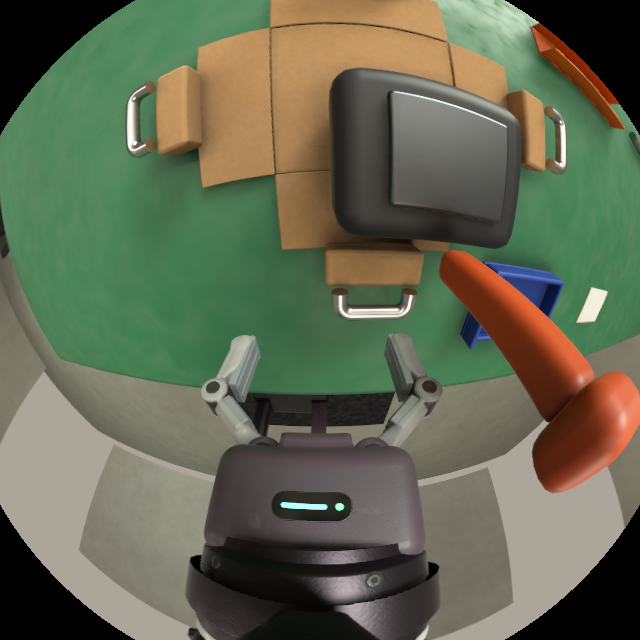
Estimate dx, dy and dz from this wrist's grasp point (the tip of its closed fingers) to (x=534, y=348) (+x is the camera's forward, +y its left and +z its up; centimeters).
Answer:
(-8.0, -5.6, 0.6)

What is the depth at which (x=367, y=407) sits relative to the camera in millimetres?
1724

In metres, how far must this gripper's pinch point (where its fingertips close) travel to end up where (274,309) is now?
0.100

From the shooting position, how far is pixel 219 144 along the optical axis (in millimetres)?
117

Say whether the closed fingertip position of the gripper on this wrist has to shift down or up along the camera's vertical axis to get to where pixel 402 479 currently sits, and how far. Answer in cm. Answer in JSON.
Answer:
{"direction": "down", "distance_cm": 2.7}

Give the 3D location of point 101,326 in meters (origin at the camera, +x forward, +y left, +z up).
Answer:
(0.229, 0.342, -0.010)

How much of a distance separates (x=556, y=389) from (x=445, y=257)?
7.6cm

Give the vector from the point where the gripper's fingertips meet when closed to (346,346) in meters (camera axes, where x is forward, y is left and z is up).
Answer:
(0.112, -0.027, -0.014)

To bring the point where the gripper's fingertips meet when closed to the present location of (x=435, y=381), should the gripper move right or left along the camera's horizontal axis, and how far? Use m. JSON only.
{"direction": "right", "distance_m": 0.048}

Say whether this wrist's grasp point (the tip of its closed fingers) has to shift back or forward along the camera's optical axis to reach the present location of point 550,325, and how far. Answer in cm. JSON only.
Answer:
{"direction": "back", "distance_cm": 8.0}

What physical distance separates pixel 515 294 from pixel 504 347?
0.74 inches

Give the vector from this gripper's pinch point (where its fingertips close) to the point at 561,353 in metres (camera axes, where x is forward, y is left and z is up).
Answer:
(-0.088, -0.059, 0.005)

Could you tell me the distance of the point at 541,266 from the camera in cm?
16.2

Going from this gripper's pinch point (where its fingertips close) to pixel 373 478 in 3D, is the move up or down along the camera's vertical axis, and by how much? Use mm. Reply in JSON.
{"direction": "down", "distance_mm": 26}

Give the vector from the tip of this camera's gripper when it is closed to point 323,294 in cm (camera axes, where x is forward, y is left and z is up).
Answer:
(7.7, -0.2, 3.6)

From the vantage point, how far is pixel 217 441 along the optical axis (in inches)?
94.51

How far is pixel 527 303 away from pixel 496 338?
16 mm

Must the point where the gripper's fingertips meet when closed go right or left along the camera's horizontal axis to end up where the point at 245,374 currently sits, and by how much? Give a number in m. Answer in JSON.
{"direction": "left", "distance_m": 0.036}

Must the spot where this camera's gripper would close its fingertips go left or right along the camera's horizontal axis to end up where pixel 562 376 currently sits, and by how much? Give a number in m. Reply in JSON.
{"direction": "right", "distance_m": 0.056}

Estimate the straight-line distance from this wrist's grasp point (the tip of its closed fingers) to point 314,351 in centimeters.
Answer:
11.9
